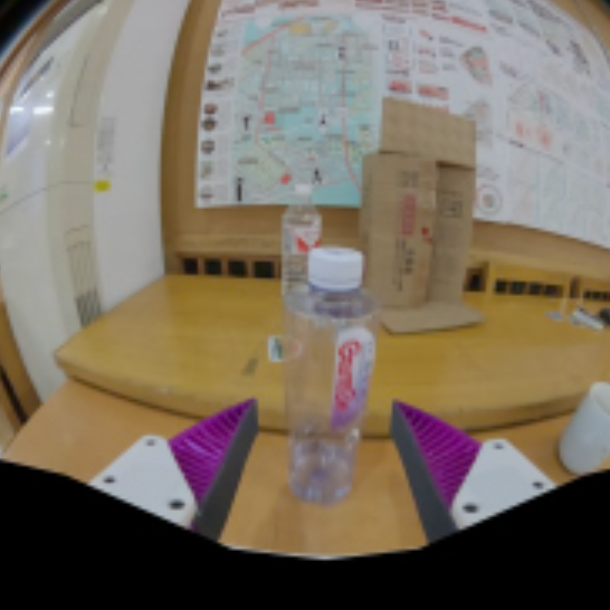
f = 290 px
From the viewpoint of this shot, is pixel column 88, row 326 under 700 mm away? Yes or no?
yes

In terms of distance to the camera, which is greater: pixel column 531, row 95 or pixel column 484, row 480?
pixel column 531, row 95

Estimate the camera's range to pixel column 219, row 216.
about 756 mm

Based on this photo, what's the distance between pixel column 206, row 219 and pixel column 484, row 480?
about 824 mm

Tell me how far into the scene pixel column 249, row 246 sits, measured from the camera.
about 781 mm

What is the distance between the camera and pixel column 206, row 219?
about 762 mm

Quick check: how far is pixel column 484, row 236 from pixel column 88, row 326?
about 961 mm

